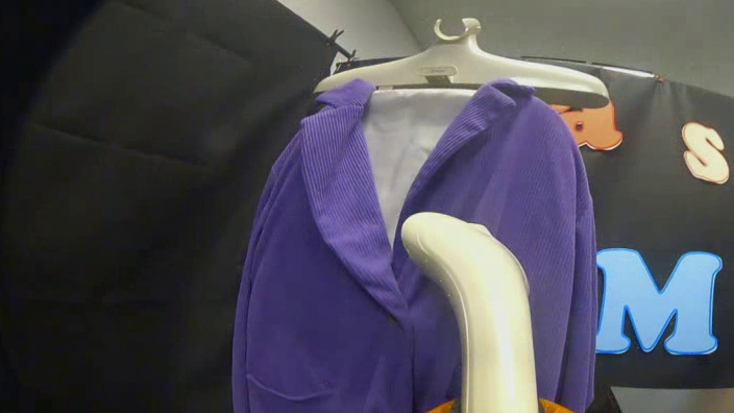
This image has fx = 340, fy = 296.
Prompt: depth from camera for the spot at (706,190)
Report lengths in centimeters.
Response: 58.9

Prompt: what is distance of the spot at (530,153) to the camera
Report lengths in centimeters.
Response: 28.0

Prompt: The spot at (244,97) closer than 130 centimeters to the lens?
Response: yes

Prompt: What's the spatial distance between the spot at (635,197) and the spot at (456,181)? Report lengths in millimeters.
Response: 718

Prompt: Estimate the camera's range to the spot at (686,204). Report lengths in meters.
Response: 0.607

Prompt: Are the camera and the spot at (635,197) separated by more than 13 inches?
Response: yes

